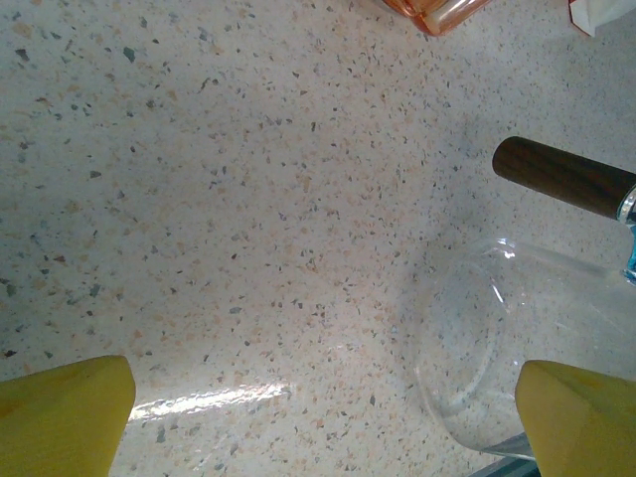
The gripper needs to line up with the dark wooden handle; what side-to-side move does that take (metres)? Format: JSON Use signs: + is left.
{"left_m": -0.112}
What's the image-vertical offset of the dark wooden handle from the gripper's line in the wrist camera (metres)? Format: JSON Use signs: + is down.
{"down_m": -0.018}
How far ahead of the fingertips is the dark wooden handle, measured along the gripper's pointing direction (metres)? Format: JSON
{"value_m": 0.093}
